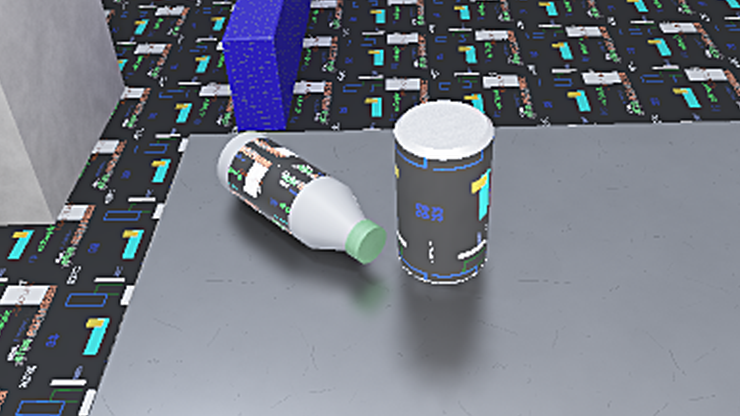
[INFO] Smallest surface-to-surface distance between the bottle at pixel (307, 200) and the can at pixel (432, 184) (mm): 9mm
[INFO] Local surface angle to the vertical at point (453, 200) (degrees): 0°
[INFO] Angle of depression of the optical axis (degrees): 40°
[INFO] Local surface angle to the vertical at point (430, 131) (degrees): 90°
